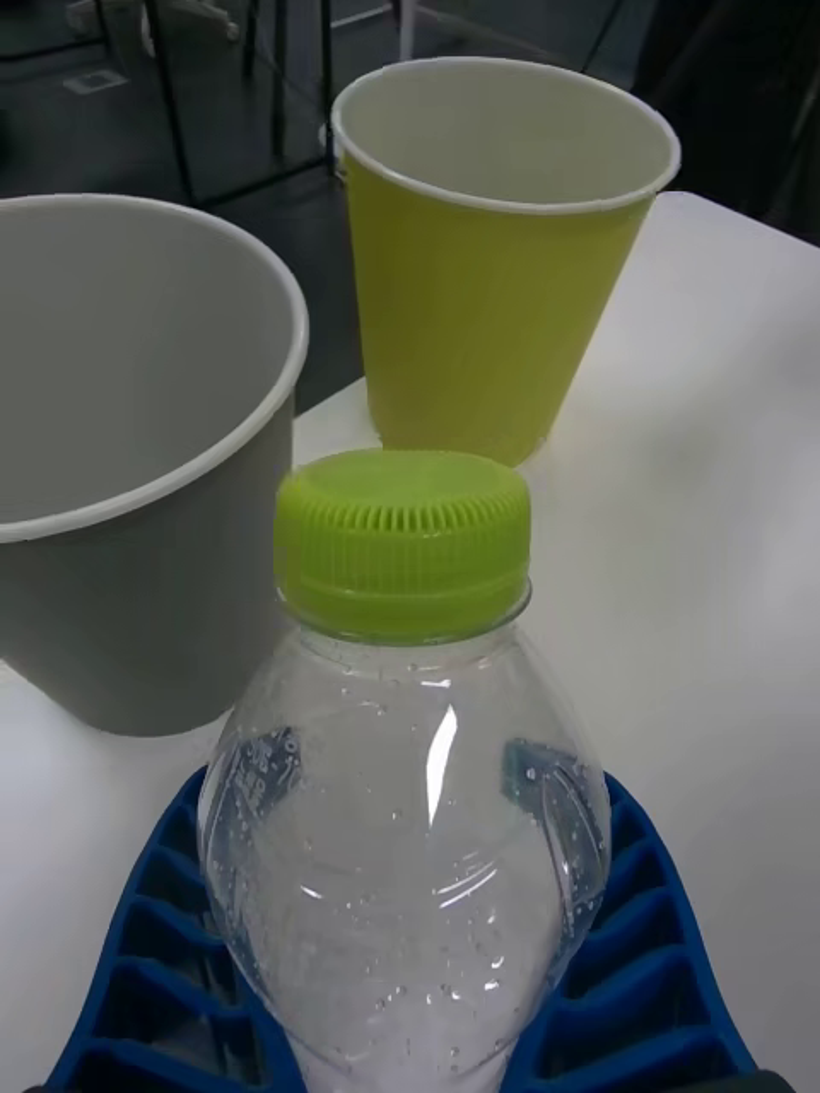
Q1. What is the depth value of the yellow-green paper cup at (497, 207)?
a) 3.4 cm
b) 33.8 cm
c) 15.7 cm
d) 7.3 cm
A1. b

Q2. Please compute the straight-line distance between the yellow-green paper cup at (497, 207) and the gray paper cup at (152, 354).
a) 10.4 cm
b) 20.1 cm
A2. b

